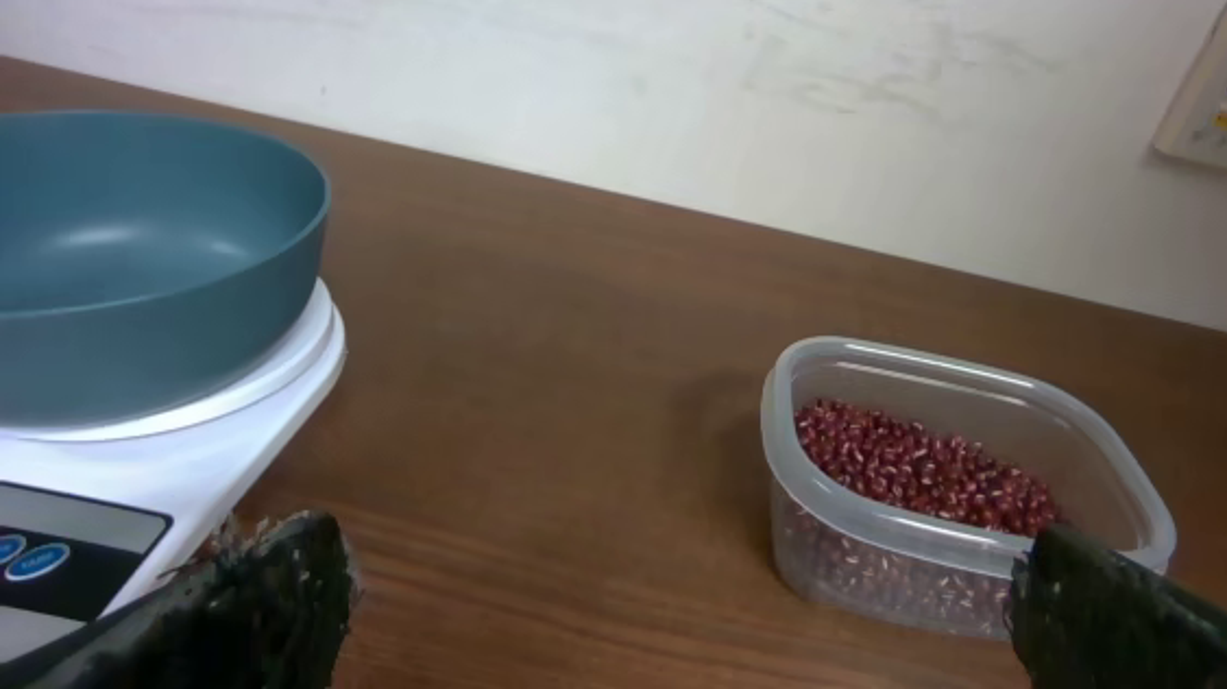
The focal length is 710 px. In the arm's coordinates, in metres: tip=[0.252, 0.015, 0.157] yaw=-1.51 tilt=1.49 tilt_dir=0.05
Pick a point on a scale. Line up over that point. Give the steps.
Scale: pixel (118, 491)
Spot straight below the gripper: below the image
Error right in the image ≈ -0.180 m
Error up in the image ≈ 0.115 m
Image right, in the arm's axes = (cos(yaw), sin(yaw)) = (cos(-1.51), sin(-1.51)) = (0.061, -0.998)
Image up, in the arm's axes = (-sin(yaw), cos(yaw)) = (0.998, 0.061)
Move = error right × image right + error up × image up = -0.180 × (0.061, -0.998) + 0.115 × (0.998, 0.061) = (0.104, 0.187) m
New position = tip + move = (0.252, 0.015) + (0.104, 0.187) = (0.356, 0.202) m
Distance to move = √(0.104² + 0.187²) = 0.214 m
Lined up already (within 0.02 m)? 0.214 ≥ 0.02, so no
